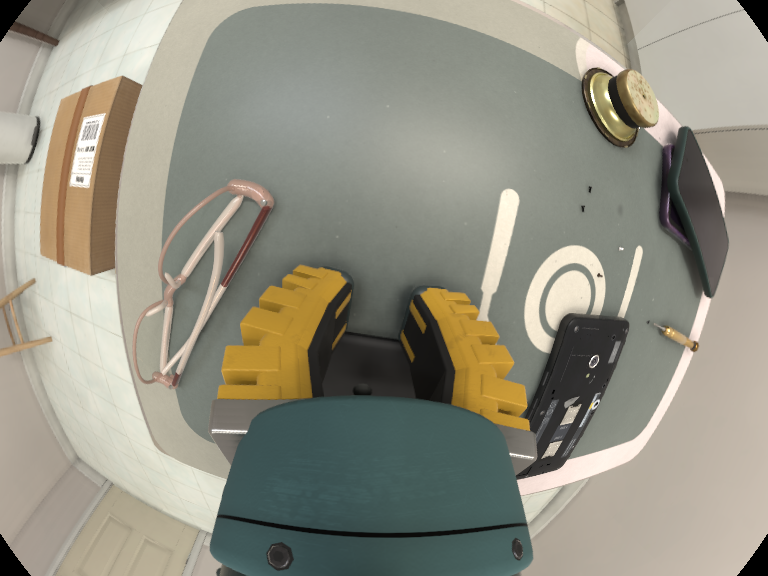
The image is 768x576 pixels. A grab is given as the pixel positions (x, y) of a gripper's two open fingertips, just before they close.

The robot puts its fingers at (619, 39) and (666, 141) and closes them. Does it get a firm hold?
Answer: No

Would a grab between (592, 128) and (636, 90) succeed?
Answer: Yes

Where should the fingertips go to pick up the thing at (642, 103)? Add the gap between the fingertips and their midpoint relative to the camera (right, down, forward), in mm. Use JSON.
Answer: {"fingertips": [[605, 61], [635, 155]], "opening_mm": 68, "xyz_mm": [155, -118, 101]}

